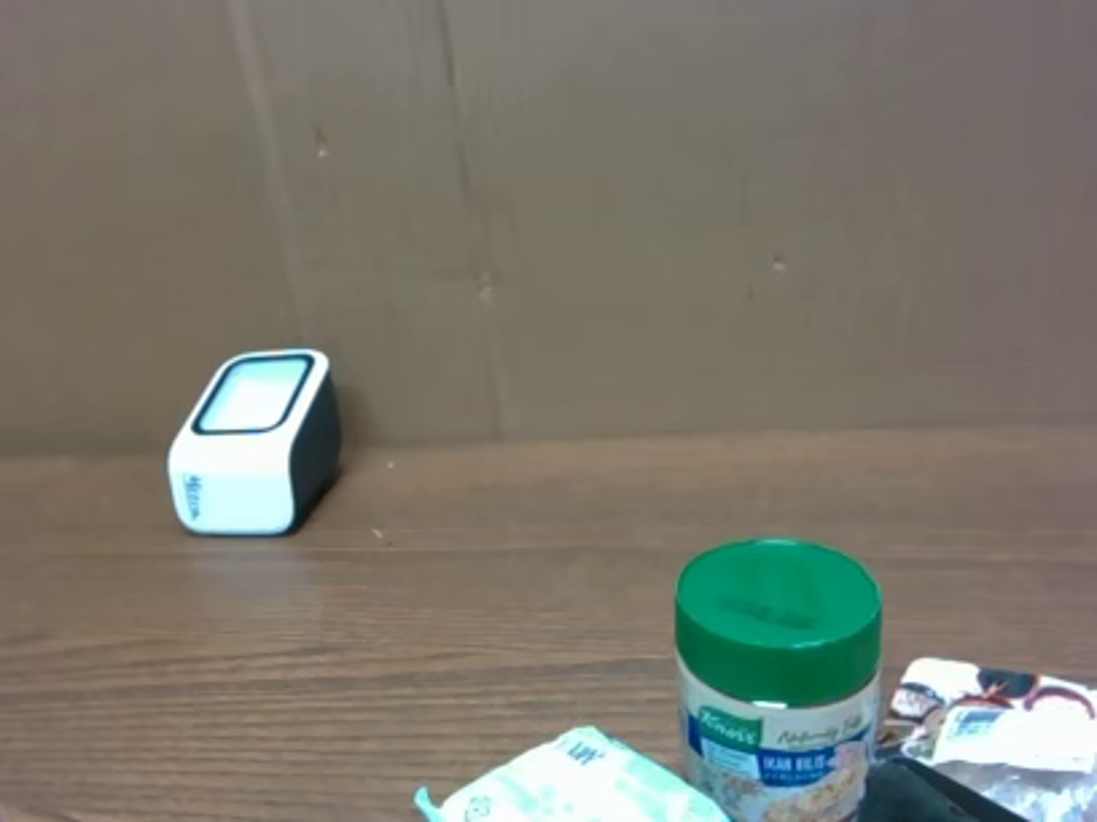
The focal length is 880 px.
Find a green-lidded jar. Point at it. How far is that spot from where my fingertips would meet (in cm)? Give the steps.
Where the fingertips would meet: at (442, 799), depth ≈ 9.5 cm
Green-lidded jar: at (778, 632), depth ≈ 27.4 cm
Forward = object depth - fingertip depth = 27.4 - 9.5 = 17.9 cm
Right of the fingertips ≈ 10.6 cm
Down from the fingertips ≈ 1.3 cm
Straight-line distance = √(forward² + right² + down²) = √(17.9² + 10.6² + 1.3²) = 20.8 cm
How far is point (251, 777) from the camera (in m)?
0.371
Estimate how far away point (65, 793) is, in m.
0.378
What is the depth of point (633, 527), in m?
0.510
